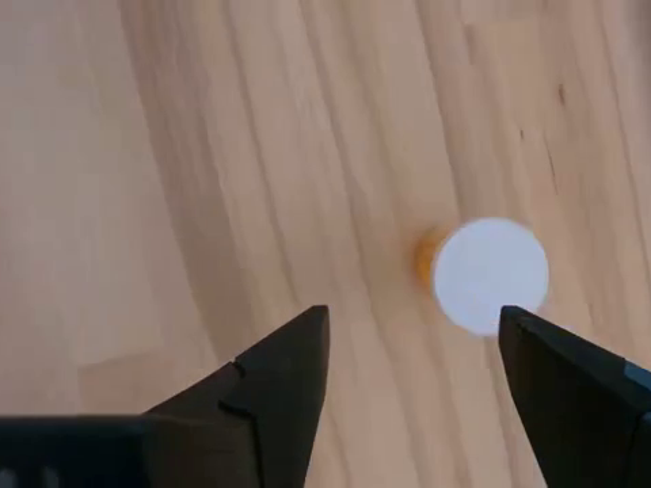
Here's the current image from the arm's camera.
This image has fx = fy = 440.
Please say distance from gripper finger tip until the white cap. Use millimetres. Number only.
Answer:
69
